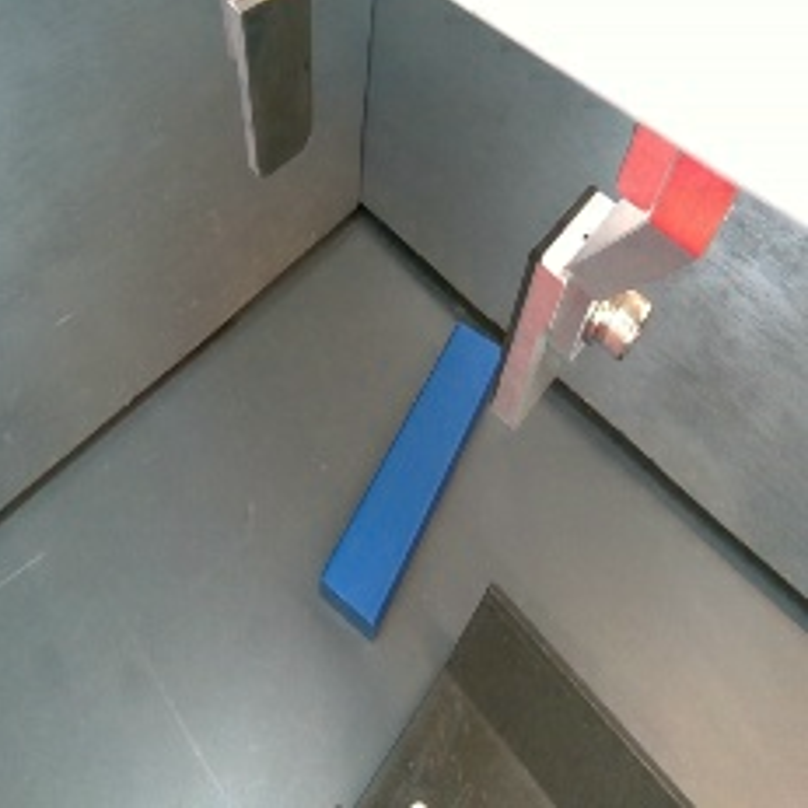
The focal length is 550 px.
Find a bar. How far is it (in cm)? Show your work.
Location: (410, 477)
Edge pixels: (382, 463), (442, 492)
Size in pixels = √((442 - 382)² + (492 - 463)²) = 67 px
Physical size ≈ 3.4 cm
Distance = focal length × physical size / size in pixels = 550 × 3.4 / 67 = 27.9 cm
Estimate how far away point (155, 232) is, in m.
0.331
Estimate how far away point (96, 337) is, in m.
0.316
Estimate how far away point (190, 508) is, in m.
0.305
